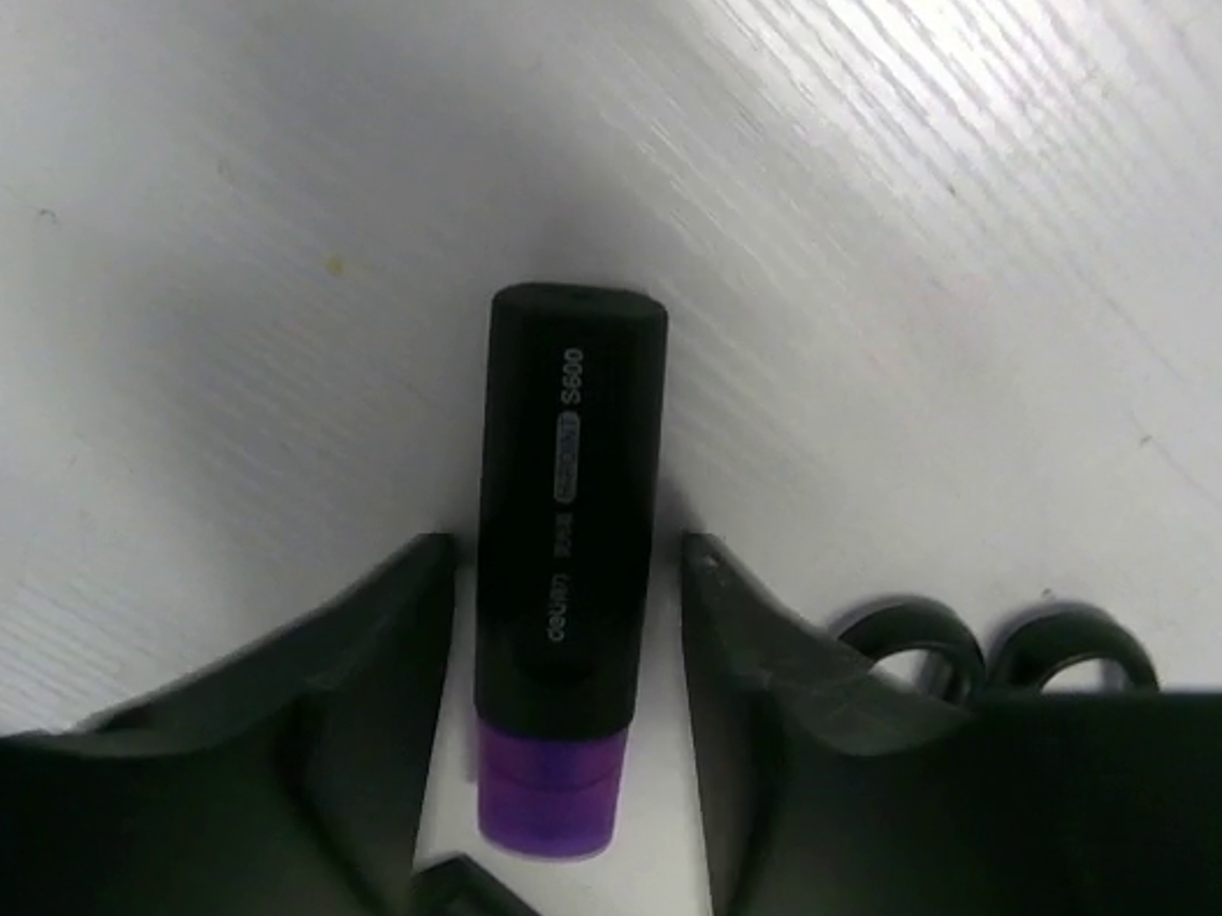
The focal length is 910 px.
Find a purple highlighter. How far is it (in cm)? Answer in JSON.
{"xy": [576, 372], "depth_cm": 11.8}
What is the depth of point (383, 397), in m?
0.136
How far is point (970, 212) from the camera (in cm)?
12.3
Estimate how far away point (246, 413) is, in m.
0.136
